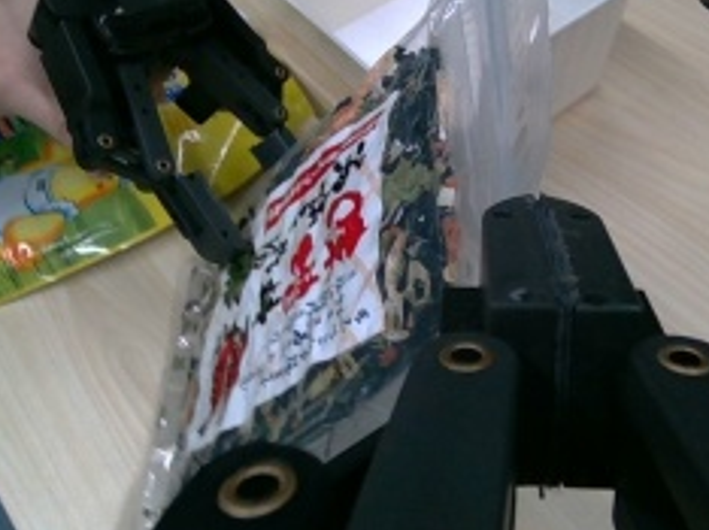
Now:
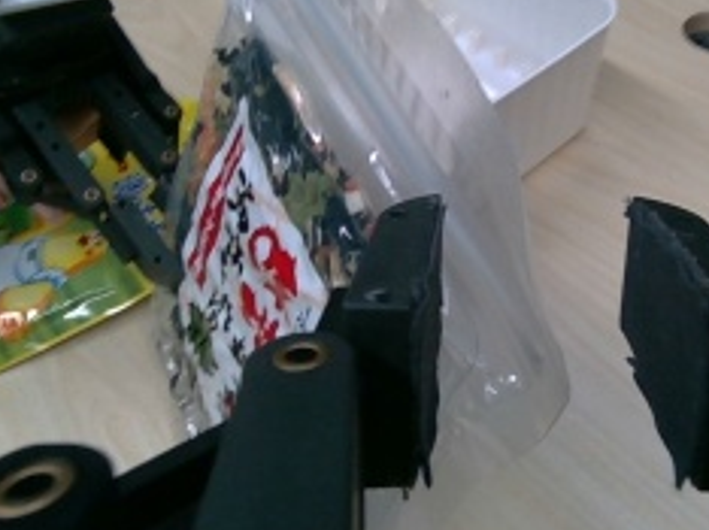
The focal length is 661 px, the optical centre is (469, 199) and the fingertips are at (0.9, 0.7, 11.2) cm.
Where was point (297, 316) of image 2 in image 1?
[340, 276]
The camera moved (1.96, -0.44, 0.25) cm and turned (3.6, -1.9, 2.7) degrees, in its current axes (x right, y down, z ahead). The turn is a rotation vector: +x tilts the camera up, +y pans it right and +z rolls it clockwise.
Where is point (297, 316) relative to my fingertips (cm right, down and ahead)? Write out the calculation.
Same point in image 1: (340, 276)
Lens distortion: small
Corrected for the turn = (340, 276) rotated by (-3.6, 1.9, -2.7) degrees = (366, 323)
Disparity in x = 366 - 297 = 69 px
Pixels from centre = 366 - 469 = -103 px
Depth = (focal length * move right - pixels from centre * move ahead) / disparity = (661 * 1.96 - (-103) * 0.25) / 69 = (1295.56 - (-25.75)) / 69 = 1321.31 / 69 = 19.1 cm
Right of the camera = (x - centre x) * depth / focal length = (297 - 469) * 19.1 / 661 = -5.0 cm
Down from the camera = (y - centre y) * depth / focal length = (316 - 199) * 19.1 / 661 = 3.4 cm
From the fingertips = (right, down, depth) - fingertips = (-5.0, 3.4, 19.1) - (0.9, 0.7, 11.2) = (-5.9, 2.7, 7.9) cm
If I closed now, would that point be between the fingertips? no
